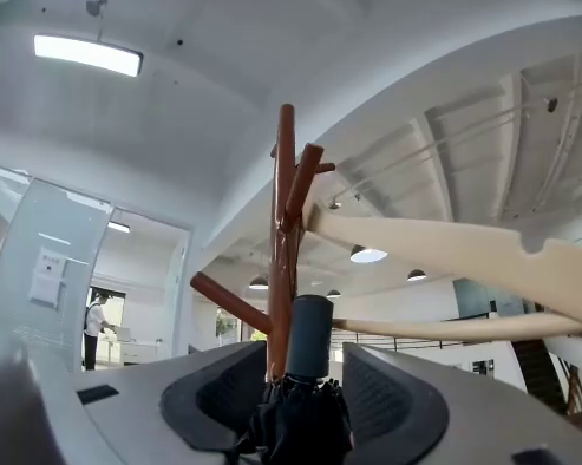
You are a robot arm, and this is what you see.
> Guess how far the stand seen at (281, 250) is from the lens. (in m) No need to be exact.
That's 0.19 metres.
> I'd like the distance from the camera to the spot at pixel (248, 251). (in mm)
About 5068 millimetres.
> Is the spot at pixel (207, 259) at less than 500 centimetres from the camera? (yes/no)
Yes.
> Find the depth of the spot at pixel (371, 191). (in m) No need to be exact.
About 3.42 metres from the camera.
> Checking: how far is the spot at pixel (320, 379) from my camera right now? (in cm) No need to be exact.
Estimated at 9 centimetres.
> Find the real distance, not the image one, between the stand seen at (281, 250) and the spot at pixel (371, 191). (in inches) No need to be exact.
~146 inches
